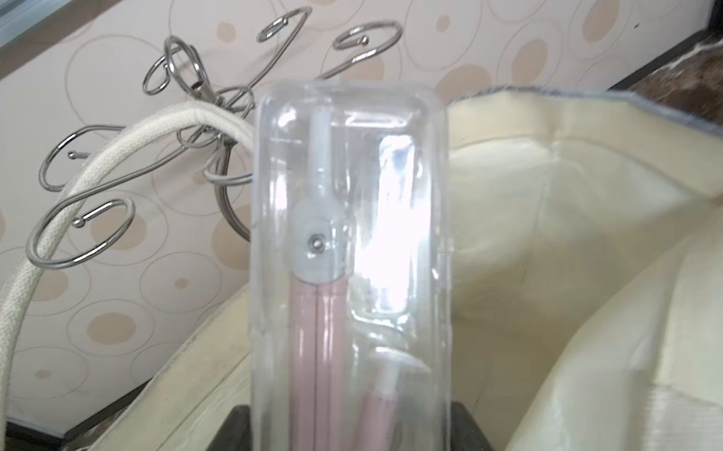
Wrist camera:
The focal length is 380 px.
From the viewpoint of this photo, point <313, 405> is 78mm away.
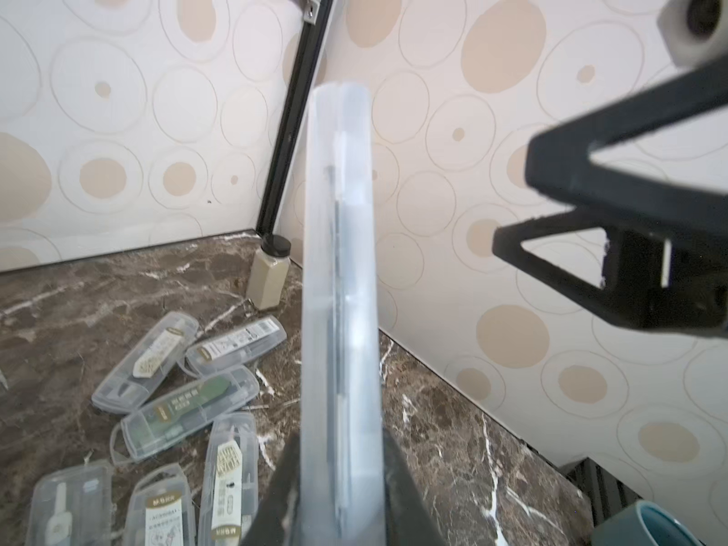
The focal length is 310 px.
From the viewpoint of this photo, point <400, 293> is 601mm away.
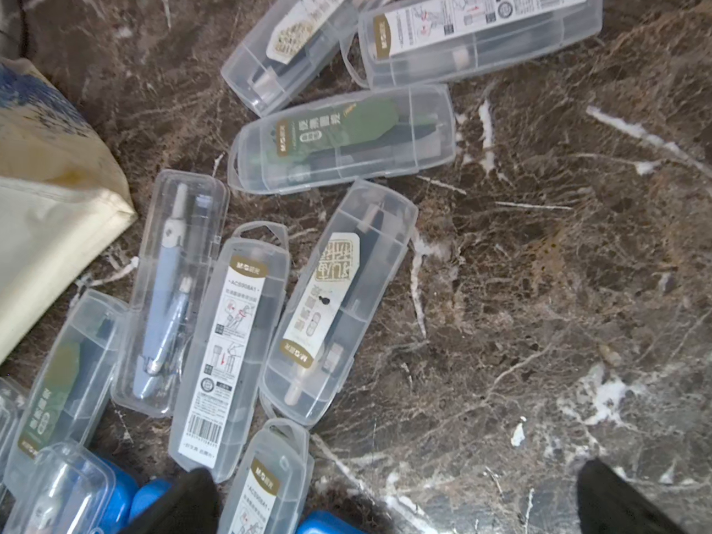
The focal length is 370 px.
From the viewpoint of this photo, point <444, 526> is 190mm away.
